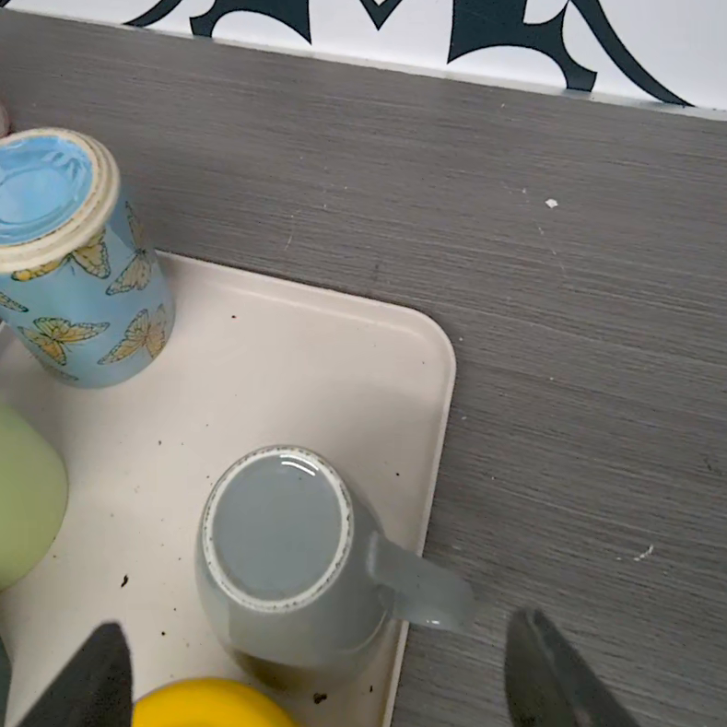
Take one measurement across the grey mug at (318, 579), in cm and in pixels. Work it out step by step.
Physical size ≈ 6.7 cm
Edges: (244, 665), (375, 515)
Size in pixels = sqrt((375 - 244)^2 + (665 - 515)^2) = 199 px
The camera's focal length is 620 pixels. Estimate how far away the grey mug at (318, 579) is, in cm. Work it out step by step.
Distance from the camera = focal length * physical size / size in pixels = 620 * 6.7 / 199 = 20.9 cm
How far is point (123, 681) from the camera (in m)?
0.086
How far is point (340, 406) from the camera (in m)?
0.346
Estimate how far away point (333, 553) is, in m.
0.208
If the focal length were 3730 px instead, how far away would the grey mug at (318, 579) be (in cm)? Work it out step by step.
Distance from the camera = focal length * physical size / size in pixels = 3730 * 6.7 / 199 = 125.6 cm
